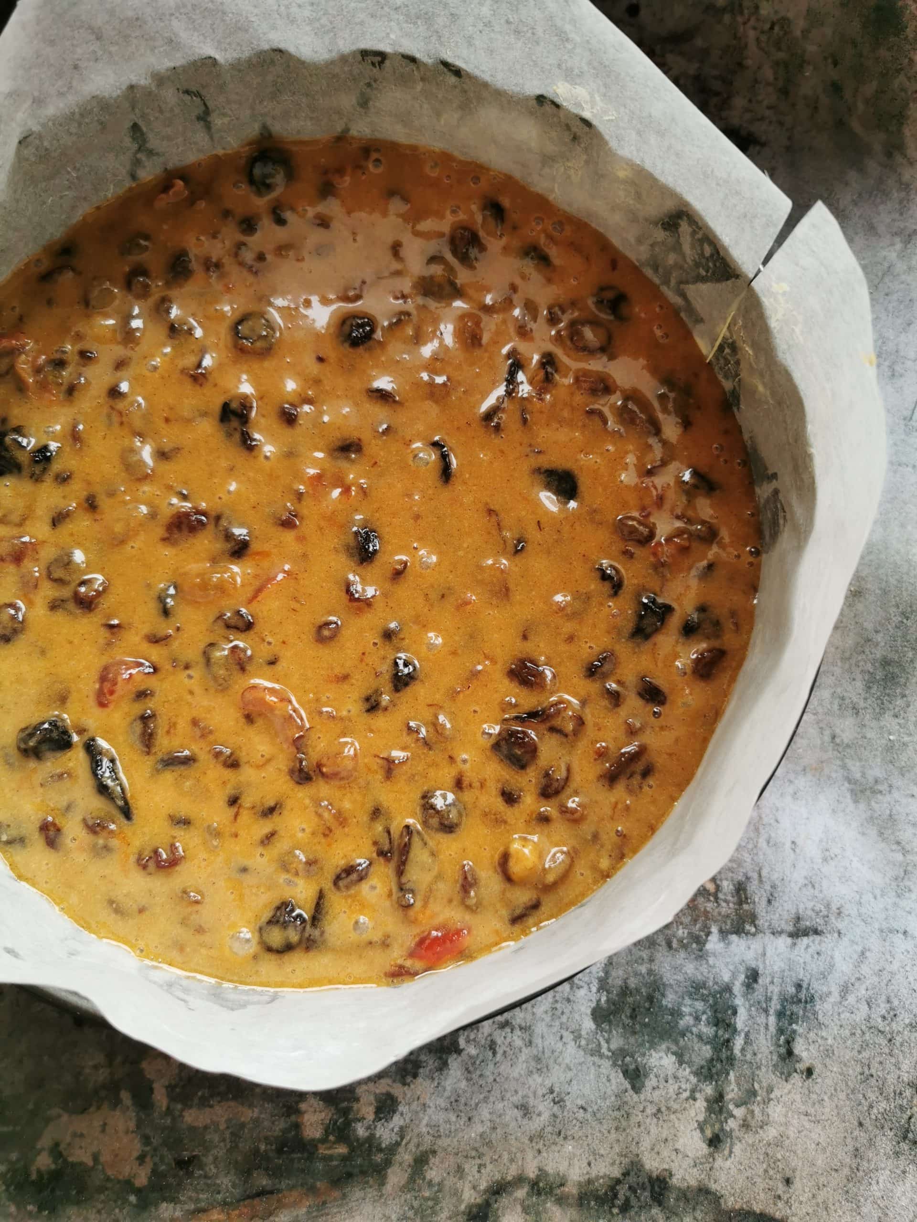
Prompt: Can you tell how far the spot at x=505, y=248 is from the camera, in centimeters?
Response: approximately 42.2 centimetres

Prompt: Can you tell how far the dried fruit piece at pixel x=108, y=775 is from the camera, in centimeters?
Response: approximately 40.8 centimetres

Prompt: Can you tell how far the spot at x=353, y=58 is from the camera, in centimeters?
Response: approximately 39.0 centimetres

Prompt: Can you tell how far the spot at x=378, y=809 is from the camera, in centimeters?
Response: approximately 40.8 centimetres

Prompt: Can you tell how far the spot at x=620, y=311 is from the camera, in centimeters?
Response: approximately 41.9 centimetres

